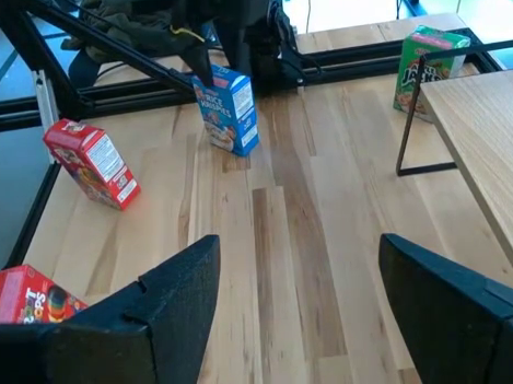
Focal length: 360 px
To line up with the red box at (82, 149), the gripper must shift left.
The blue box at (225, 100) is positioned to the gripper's left.
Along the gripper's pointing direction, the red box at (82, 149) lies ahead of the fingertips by 314 mm.
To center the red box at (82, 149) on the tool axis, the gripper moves 235 mm left and 50 mm down.
